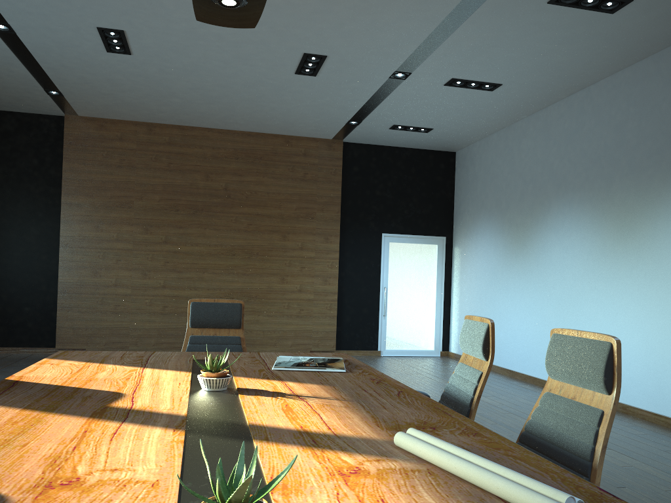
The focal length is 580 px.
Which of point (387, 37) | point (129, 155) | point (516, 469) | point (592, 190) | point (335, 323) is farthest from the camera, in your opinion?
point (335, 323)

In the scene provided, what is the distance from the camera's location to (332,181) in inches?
390

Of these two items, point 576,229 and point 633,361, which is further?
point 576,229

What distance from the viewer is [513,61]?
623 cm

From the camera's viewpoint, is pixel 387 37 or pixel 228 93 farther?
pixel 228 93

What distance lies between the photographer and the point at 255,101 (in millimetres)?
7973

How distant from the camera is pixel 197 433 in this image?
1.78 metres

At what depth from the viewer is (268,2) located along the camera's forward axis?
511 cm

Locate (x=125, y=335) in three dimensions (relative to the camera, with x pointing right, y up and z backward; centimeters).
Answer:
(-331, -91, -916)

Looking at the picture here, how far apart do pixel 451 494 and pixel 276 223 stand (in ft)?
28.1

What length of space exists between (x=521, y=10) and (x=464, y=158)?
510 cm

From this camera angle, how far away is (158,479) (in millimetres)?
1352

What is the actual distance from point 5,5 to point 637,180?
6419 millimetres

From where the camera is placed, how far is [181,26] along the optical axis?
5662 millimetres

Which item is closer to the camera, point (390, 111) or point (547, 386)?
point (547, 386)

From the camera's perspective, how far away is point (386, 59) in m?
6.30

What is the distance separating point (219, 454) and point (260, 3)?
81.3 inches

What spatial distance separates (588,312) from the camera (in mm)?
6765

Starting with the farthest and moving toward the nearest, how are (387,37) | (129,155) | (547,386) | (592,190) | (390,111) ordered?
(129,155) > (390,111) > (592,190) > (387,37) > (547,386)

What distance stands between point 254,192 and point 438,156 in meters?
3.38

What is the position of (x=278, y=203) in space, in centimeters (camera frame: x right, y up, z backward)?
(-96, 125, -970)

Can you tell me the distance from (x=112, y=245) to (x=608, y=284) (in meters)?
7.08

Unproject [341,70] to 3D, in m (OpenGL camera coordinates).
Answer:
(0.07, 2.39, -6.68)
